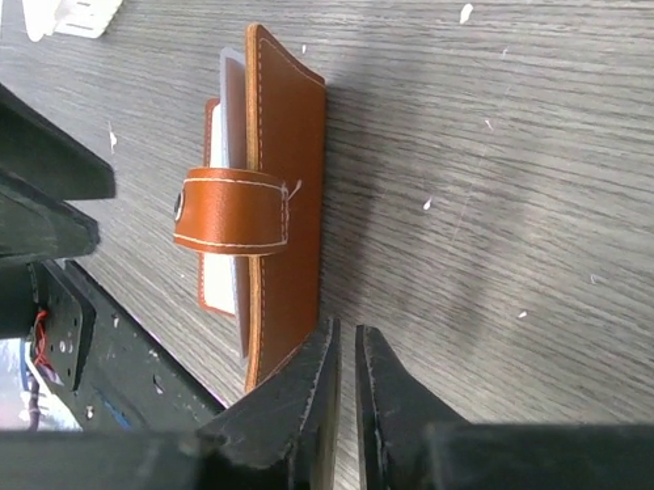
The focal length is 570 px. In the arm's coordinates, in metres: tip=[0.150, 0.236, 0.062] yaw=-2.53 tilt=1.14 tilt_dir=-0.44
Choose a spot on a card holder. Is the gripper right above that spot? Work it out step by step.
Card holder: pixel (248, 210)
Going straight down, the gripper lands at: (456, 327)
Offset right in the image ≈ -0.017 m
Offset up in the image ≈ 0.034 m
Image right, in the arm's axes = (cos(yaw), sin(yaw)) = (cos(-2.53), sin(-2.53)) = (-0.819, -0.574)
Image up, in the arm's axes = (-sin(yaw), cos(yaw)) = (0.574, -0.819)
Move = offset right × image right + offset up × image up = -0.017 × (-0.819, -0.574) + 0.034 × (0.574, -0.819) = (0.033, -0.018) m
Target = tip + move = (0.150, 0.236) + (0.033, -0.018) = (0.183, 0.218) m
Length of the move = √(0.033² + (-0.018)²) = 0.038 m
Lined up (within 0.02 m)? 0.038 ≥ 0.02, so no
